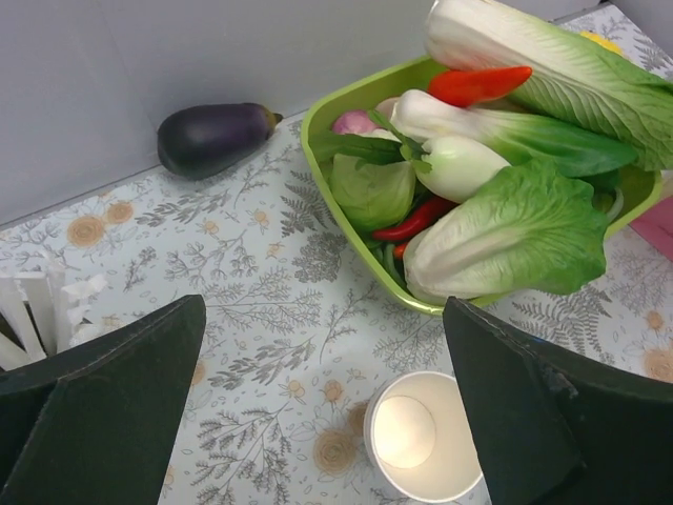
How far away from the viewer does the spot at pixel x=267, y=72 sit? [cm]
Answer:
48 centimeters
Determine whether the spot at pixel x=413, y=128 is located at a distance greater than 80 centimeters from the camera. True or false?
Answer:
false
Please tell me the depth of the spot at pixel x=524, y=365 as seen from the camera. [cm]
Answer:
9 centimeters
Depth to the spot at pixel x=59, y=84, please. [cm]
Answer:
37 centimeters
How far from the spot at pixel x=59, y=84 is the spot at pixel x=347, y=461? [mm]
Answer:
438 millimeters
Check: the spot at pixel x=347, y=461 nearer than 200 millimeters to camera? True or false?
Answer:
false
